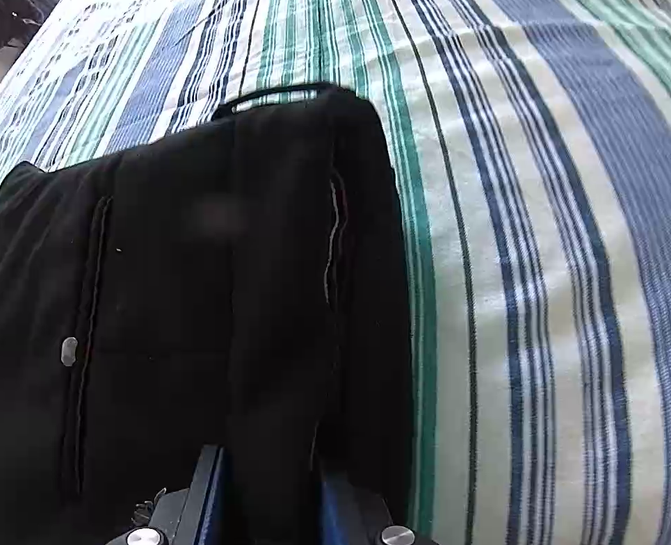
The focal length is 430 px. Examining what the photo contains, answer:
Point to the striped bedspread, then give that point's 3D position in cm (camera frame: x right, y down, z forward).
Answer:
(573, 217), at (9.7, -2.6, 15.5)

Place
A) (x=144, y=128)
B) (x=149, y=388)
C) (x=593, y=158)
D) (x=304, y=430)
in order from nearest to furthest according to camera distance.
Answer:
(x=304, y=430) < (x=149, y=388) < (x=593, y=158) < (x=144, y=128)

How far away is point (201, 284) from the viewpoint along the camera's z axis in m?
0.134

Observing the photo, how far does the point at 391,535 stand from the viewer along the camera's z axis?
7.3 centimetres

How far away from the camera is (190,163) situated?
15.1 cm

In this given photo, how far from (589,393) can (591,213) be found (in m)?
0.073

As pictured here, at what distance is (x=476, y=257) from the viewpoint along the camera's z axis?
0.160m

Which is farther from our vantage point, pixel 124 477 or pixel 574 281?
pixel 574 281

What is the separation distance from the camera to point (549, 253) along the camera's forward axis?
15.1 centimetres

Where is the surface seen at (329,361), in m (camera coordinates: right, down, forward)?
(-0.001, 0.024, 0.116)

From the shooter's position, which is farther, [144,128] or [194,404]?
[144,128]

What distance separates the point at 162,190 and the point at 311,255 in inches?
2.70

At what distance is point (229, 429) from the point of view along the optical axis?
11.3 cm

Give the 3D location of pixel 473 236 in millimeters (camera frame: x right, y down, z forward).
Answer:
(55, -16, 165)

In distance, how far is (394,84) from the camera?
0.741ft

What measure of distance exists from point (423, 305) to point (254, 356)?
7.0 cm

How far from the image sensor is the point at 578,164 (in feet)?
0.543

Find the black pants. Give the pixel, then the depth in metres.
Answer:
[176,302], 0.135 metres

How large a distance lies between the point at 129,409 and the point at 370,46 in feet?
0.843
